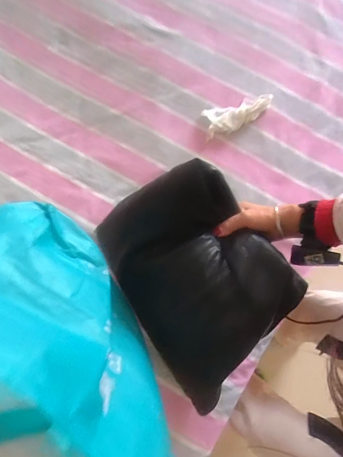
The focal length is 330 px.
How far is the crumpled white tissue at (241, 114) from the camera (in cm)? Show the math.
Endpoints: (202, 116), (273, 97)
True span ≈ 16.7 cm
Apparent span = sqrt((273 - 202)^2 + (116 - 97)^2) = 73 px
Depth = focal length * true span / apparent span = 330 * 16.7 / 73 = 75.5 cm
